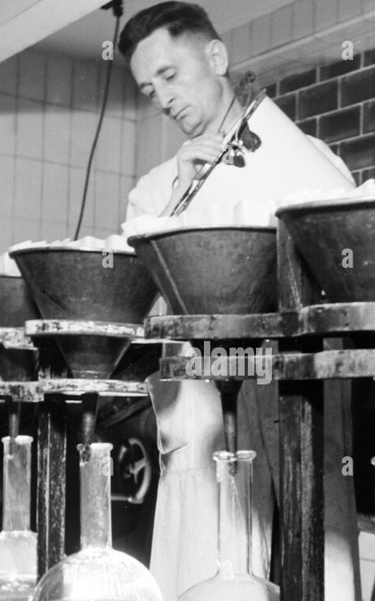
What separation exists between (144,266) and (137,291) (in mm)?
65

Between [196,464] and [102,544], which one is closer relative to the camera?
[102,544]

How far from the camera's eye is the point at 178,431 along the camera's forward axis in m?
1.97

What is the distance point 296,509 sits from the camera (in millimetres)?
1005

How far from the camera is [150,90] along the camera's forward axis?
2782 millimetres

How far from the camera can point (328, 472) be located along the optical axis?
183 centimetres

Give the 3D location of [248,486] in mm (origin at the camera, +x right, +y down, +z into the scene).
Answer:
(67, 204, 1111)

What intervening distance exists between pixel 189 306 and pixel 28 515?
1.88 feet

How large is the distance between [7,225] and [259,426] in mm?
2863

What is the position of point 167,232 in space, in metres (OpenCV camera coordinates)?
(-0.02, -0.07, 1.06)

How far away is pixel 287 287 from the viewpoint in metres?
1.00

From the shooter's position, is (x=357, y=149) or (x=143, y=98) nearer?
(x=357, y=149)

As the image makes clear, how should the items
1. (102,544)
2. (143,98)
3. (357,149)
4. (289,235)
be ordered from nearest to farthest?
(289,235), (102,544), (357,149), (143,98)

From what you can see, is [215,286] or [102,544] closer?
[215,286]

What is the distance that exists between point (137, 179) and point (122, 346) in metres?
3.70

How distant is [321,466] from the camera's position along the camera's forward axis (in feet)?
3.35

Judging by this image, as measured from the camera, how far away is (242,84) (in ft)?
5.66

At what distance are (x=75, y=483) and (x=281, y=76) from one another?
2278 mm

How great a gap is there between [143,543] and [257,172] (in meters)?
1.27

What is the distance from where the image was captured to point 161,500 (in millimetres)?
2010

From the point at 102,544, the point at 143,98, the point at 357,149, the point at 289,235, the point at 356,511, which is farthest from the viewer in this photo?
the point at 143,98

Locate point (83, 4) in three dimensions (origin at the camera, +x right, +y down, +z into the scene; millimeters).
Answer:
(-286, -817, 2947)

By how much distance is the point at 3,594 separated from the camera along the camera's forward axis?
4.74 ft
